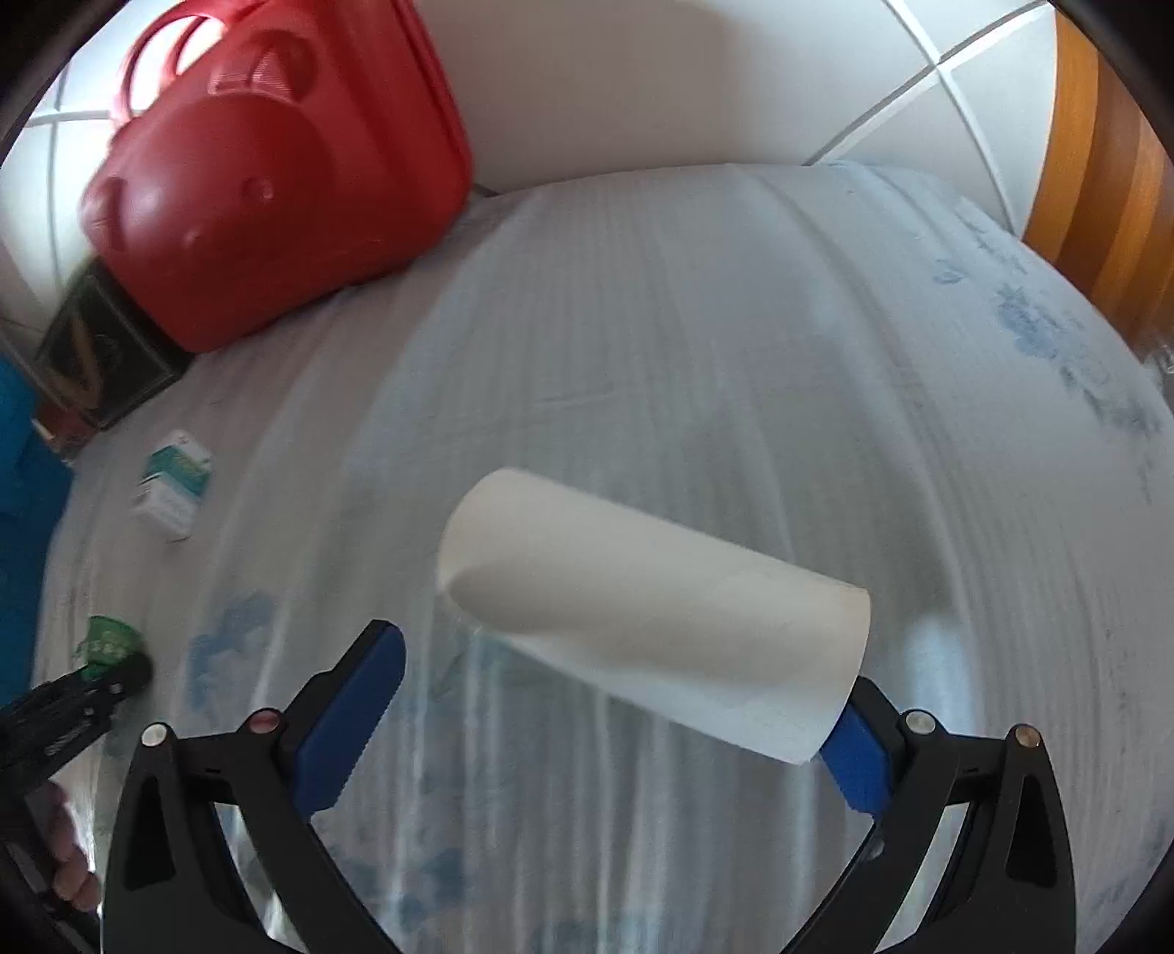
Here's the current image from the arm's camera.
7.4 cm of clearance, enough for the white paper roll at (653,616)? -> Yep.
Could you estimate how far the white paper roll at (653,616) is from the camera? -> ~9.1 cm.
